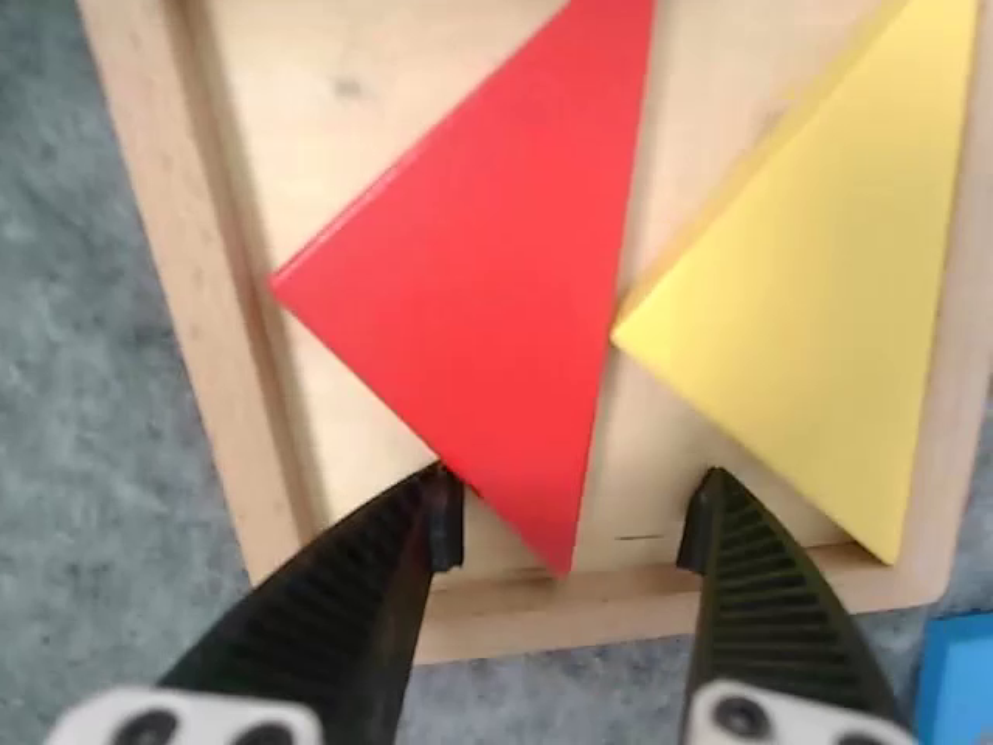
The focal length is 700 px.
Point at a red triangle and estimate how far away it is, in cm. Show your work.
Pixel: (481, 311)
Edge pixels: (308, 244), (612, 286)
Apparent span = sqrt((612 - 308)**2 + (286 - 244)**2) = 307 px
Physical span ~ 4.8 cm
Depth = focal length * physical span / apparent span = 700 * 4.8 / 307 = 10.9 cm
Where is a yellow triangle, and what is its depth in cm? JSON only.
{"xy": [807, 311], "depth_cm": 11.7}
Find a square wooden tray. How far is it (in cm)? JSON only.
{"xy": [154, 235], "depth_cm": 10.4}
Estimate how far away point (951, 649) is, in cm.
14.0
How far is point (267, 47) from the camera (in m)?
0.103
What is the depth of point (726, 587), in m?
0.094
